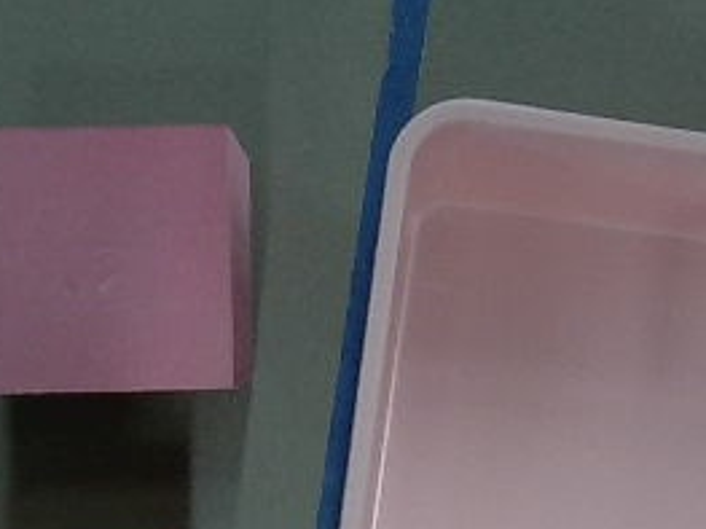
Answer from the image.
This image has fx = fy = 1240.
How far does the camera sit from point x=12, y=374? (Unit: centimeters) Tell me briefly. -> About 28.0 cm from the camera.
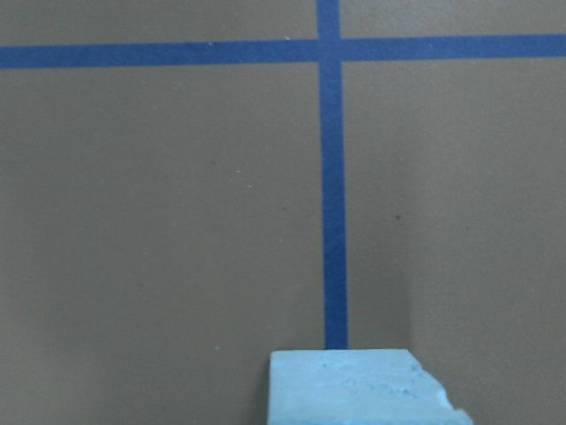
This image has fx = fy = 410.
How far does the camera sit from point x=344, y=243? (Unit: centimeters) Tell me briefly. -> About 20.2 cm from the camera.
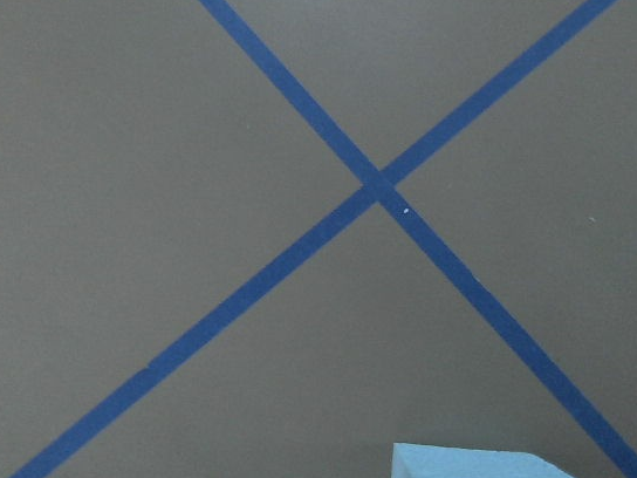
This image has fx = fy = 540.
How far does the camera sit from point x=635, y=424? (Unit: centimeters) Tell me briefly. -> About 22.8 cm from the camera.
